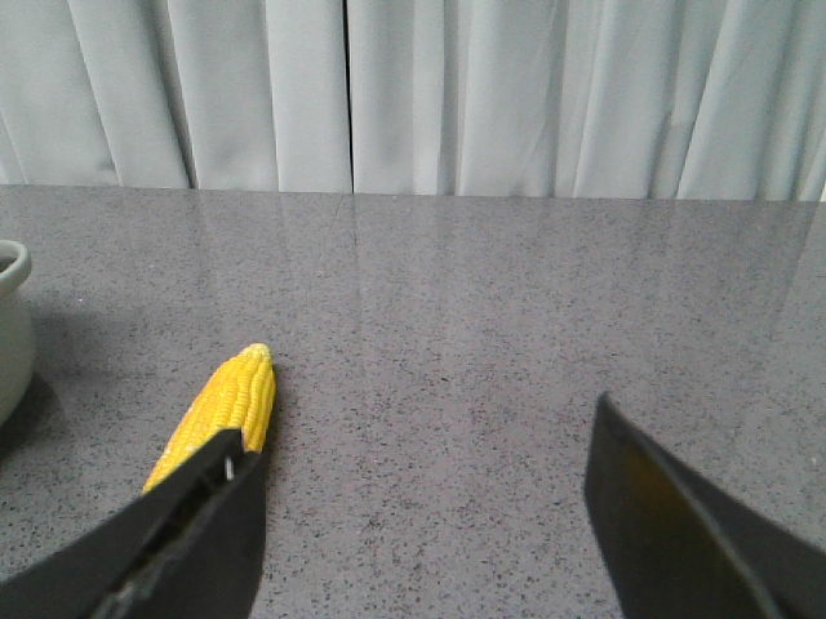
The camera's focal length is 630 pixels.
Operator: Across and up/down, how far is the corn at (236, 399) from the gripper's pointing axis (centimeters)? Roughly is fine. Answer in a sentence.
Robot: The gripper should go 11 centimeters to the left and 12 centimeters down.
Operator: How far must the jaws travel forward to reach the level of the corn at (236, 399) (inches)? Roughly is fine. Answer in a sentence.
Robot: Only counting the approach direction, the corn at (236, 399) is forward of the fingertip plane by 9 inches.
